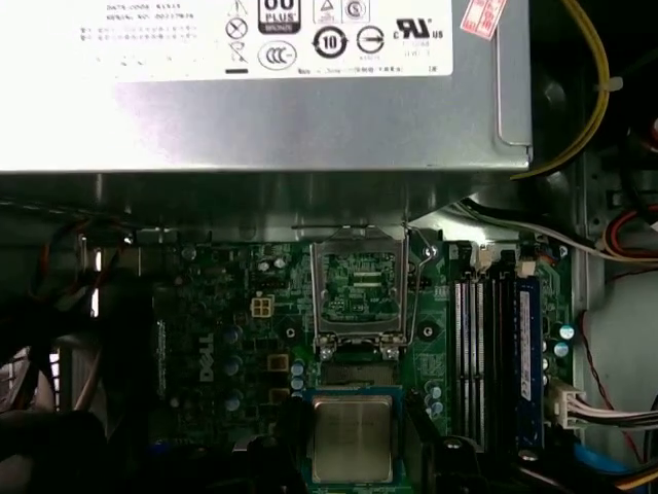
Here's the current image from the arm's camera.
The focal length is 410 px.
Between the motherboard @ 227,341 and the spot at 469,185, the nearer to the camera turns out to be the spot at 469,185.
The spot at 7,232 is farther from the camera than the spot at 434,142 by 52mm.
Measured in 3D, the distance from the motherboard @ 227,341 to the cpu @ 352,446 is 99mm.
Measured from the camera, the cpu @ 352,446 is 150mm away.
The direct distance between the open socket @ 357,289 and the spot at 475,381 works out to 81mm.
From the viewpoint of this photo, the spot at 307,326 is 224mm away.
